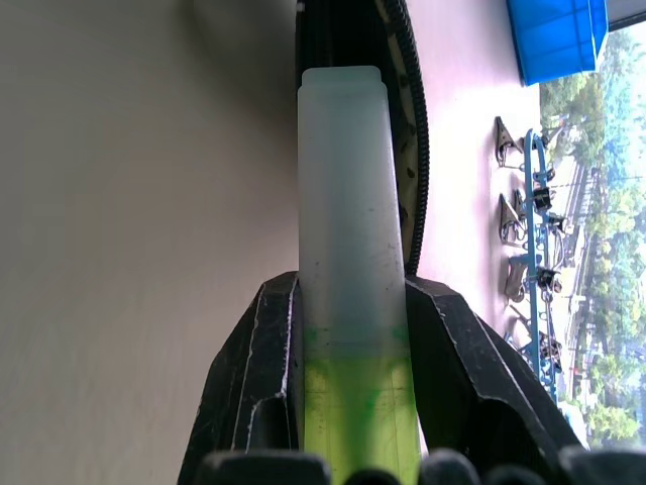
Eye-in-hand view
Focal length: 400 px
Query: I'd like the distance from the camera to pixel x=396, y=207. Report lengths in millimetres.
Result: Roughly 94 mm.
Query: Next, the distance between pixel x=427, y=416 and the highlighter at x=340, y=182. Report lengths in millimetres.
Result: Around 53 mm, point to point.
Query: At what distance from the camera does the highlighter at x=340, y=182 appear, in millimetres?
Result: Estimated at 93 mm.
Query: What is the direct line distance between pixel x=328, y=349 and pixel x=445, y=302, in millimetres?
Result: Just about 25 mm.
Query: Tell me how far it is between pixel x=434, y=313 and pixel x=297, y=330. Report lengths in millimetres.
Result: About 26 mm.
Query: What is the distance between the camera and pixel x=328, y=349, in millimetres?
Result: 82 mm.
Query: Pixel x=445, y=302 is how far from the camera, in millimetres?
Result: Roughly 76 mm.
Query: What is the Euclidean distance between pixel x=396, y=207 and pixel x=371, y=390, in millimetres?
Result: approx 41 mm
